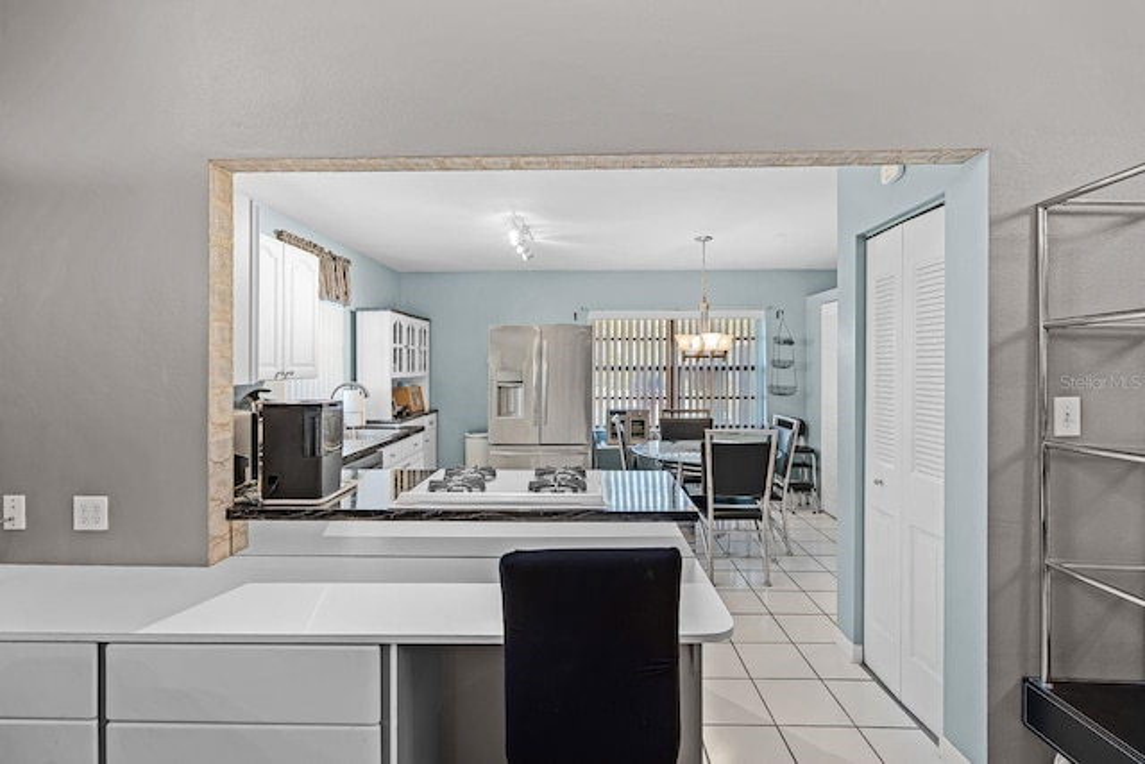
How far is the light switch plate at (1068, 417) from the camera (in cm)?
215.8
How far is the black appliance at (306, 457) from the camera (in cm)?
244.5
